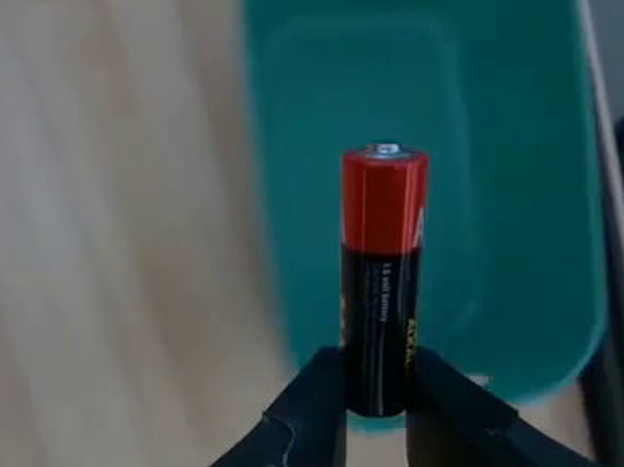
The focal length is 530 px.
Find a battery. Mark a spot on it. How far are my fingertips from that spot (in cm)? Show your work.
Where the fingertips would meet: at (369, 372), depth ≈ 10.9 cm
Battery: at (383, 167), depth ≈ 7.9 cm
Forward = object depth - fingertip depth = 7.9 - 10.9 = -3.0 cm
Right of the fingertips ≈ -0.1 cm
Down from the fingertips ≈ -3.6 cm
Distance = sqrt(forward^2 + right^2 + down^2) = sqrt((-3.0)^2 + (-0.1)^2 + (-3.6)^2) = 4.7 cm
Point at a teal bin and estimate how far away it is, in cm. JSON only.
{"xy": [440, 70], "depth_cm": 20.3}
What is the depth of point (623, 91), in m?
0.946
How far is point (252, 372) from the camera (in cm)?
20.3
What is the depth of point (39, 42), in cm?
18.0
